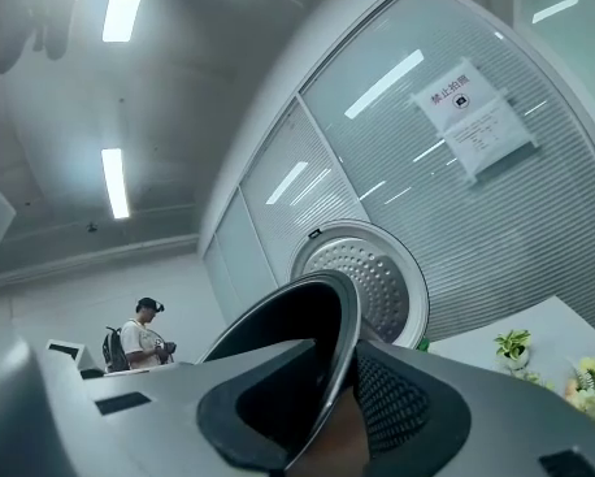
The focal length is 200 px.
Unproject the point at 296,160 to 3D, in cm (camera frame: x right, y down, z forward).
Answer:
(-1.5, -56.0, 137.6)

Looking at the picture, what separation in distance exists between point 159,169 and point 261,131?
1.839 meters

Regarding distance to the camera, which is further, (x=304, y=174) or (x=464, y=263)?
(x=304, y=174)

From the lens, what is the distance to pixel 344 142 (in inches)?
41.45

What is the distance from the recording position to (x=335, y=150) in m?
1.110

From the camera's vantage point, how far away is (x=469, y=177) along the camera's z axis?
0.610 meters

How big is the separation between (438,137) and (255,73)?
179.8 centimetres

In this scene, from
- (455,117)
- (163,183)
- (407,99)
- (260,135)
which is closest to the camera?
(455,117)

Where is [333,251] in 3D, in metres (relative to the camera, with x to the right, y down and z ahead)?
(0.062, 0.023, 0.341)

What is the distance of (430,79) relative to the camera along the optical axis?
0.636 m

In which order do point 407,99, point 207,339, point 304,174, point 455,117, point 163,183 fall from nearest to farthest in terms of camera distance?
point 455,117 → point 407,99 → point 304,174 → point 163,183 → point 207,339

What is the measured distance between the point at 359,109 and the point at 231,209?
180.7 cm

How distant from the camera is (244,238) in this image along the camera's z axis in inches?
85.16

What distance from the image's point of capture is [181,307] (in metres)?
3.235

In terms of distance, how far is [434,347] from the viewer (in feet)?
1.702

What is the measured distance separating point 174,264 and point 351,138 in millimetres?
3758

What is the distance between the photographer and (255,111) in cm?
169.2

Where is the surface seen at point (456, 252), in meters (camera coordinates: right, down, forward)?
(0.699, 0.061, 0.695)

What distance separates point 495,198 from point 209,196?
3.108 m

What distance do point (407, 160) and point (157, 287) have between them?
403.5cm

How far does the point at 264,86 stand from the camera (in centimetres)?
154.9

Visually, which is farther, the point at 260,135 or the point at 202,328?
the point at 202,328
